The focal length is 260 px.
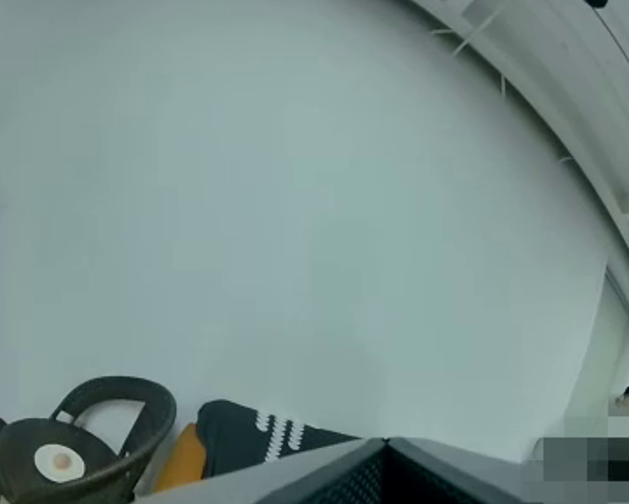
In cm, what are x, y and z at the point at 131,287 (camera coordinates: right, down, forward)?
(-61.0, 9.7, 83.0)

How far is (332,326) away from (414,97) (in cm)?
110.5

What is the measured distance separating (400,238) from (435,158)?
0.438 metres

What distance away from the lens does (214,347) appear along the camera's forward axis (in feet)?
2.764

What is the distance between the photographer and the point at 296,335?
2.928ft

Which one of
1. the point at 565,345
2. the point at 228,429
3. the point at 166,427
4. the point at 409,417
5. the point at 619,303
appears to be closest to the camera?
the point at 166,427

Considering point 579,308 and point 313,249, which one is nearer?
point 313,249

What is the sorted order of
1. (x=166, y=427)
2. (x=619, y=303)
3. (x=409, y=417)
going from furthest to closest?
(x=619, y=303), (x=409, y=417), (x=166, y=427)

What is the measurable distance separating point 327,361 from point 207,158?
83.3 cm

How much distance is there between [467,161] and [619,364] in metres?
3.079

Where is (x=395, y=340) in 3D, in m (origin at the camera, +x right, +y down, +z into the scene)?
(0.310, 0.342, 0.949)

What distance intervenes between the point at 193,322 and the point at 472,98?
167.9 cm

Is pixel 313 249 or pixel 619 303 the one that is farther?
pixel 619 303

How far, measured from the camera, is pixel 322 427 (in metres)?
0.846

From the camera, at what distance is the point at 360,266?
0.970 metres

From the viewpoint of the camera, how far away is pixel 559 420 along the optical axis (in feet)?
3.564

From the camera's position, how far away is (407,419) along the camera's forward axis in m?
0.907

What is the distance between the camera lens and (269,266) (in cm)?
91.5

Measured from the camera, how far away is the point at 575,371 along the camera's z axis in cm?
114.2

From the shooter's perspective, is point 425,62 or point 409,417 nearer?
point 409,417

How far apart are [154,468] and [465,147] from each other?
1885mm

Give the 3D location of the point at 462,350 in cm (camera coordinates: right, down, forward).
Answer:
(65.2, 43.3, 99.6)

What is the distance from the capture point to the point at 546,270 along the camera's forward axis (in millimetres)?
1164
